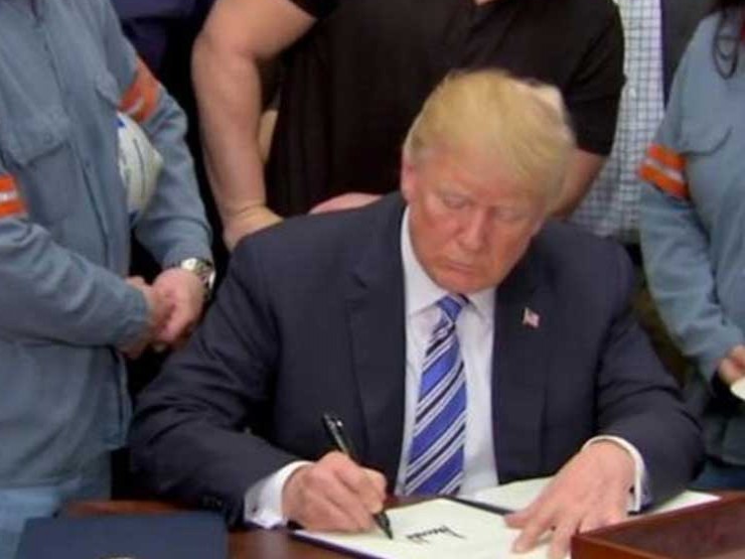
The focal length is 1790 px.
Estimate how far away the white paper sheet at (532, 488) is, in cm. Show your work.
Edges: (474, 493), (718, 499)
Real size ≈ 32.4 cm
Size in pixels = sqrt((718 - 474)^2 + (499 - 493)^2) = 244 px
Depth = focal length * real size / size in pixels = 1790 * 32.4 / 244 = 237.7 cm
